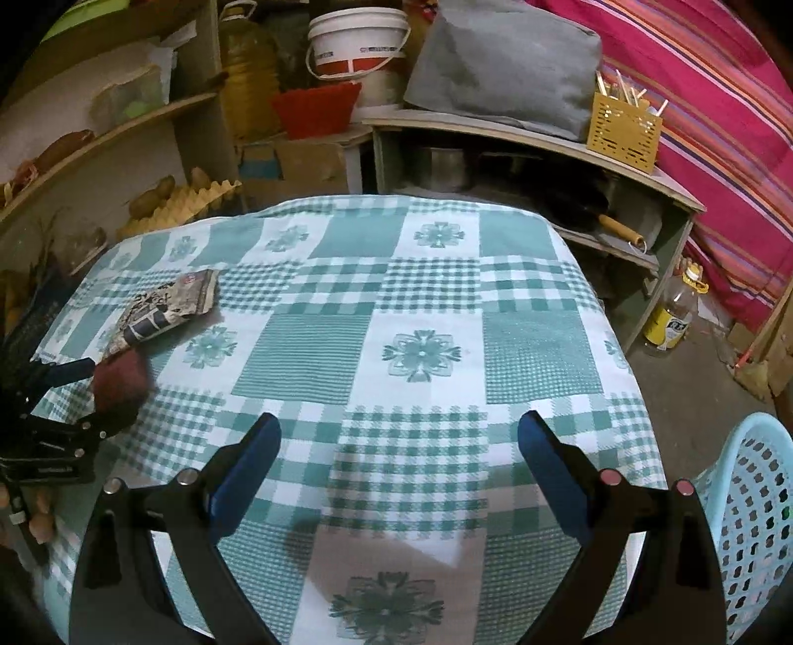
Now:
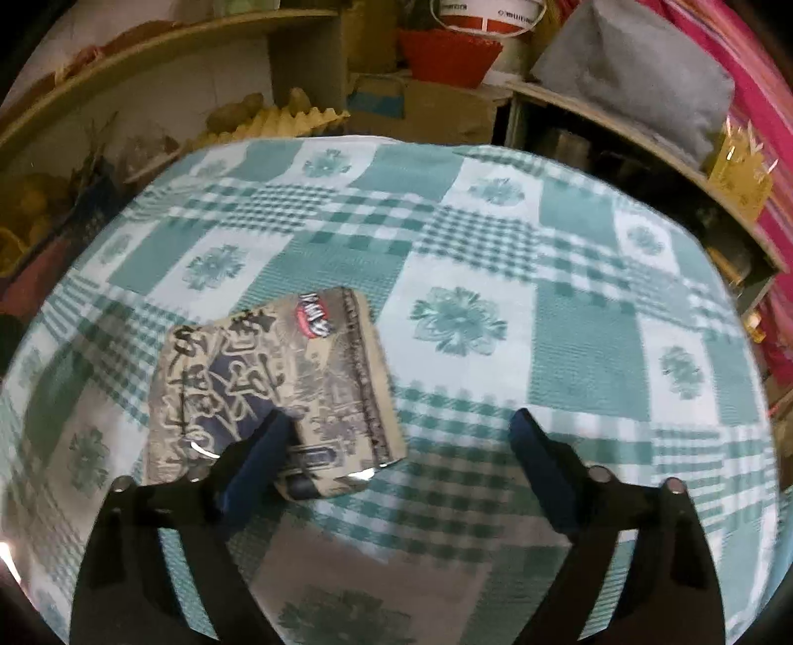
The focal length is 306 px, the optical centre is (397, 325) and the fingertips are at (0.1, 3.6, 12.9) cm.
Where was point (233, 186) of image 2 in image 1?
[129, 276]
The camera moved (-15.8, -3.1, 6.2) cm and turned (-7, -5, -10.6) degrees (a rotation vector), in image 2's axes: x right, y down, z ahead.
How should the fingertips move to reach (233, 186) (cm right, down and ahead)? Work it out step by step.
In image 1: (129, 276)
Lens distortion: too large to triangulate
Depth by eye ≈ 24.4 cm
Right of the camera ≈ -16.0 cm
Down from the camera ≈ -13.6 cm
Offset = (right, down, depth) − fingertips = (-16.0, -13.6, 24.4) − (0.1, 3.6, 12.9) = (-16.1, -17.2, 11.5) cm
Between the fingers? no
